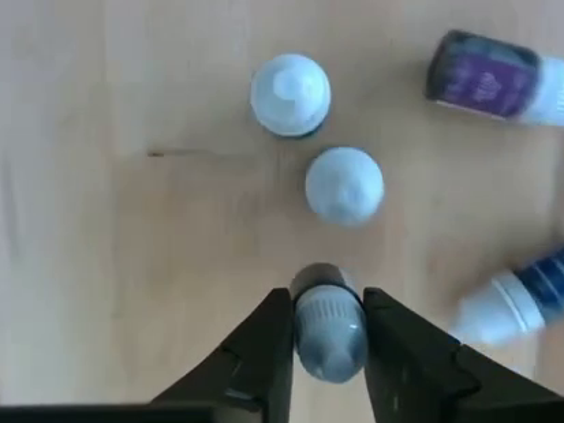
> The cap at (x=290, y=94) and the dark food coloring bottle at (x=493, y=78): which of them is farther from the lens? Answer in a sentence.
Out of the cap at (x=290, y=94) and the dark food coloring bottle at (x=493, y=78), the one further from the camera is the dark food coloring bottle.
> How wide is the cap at (x=290, y=94) where the fingers would close on it? Answer in a sentence.
The width of the cap at (x=290, y=94) is 0.7 inches.
